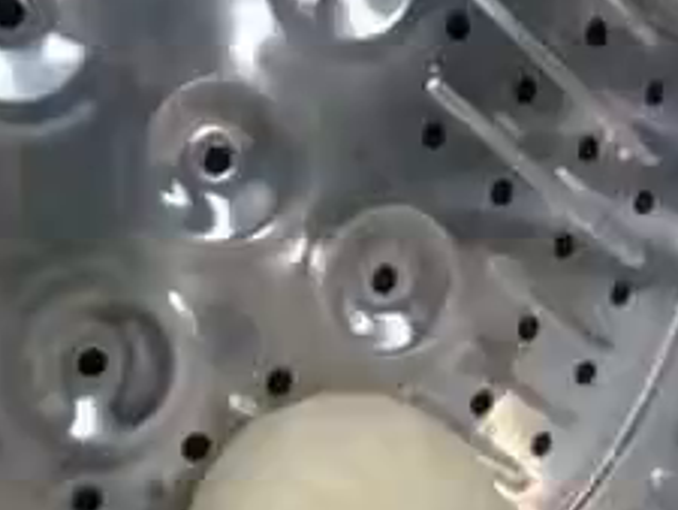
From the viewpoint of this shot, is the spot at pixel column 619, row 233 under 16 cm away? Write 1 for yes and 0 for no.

0

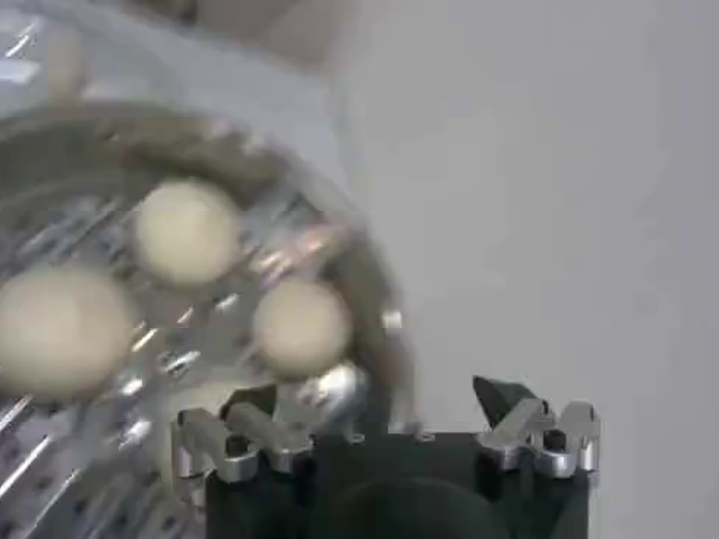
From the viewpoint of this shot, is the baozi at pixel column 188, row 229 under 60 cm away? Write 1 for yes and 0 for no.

1

